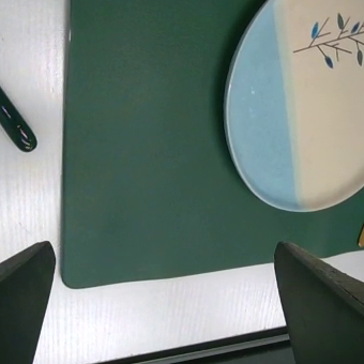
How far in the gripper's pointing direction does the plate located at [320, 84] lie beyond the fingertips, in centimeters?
21.8 centimeters
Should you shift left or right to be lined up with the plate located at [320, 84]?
right
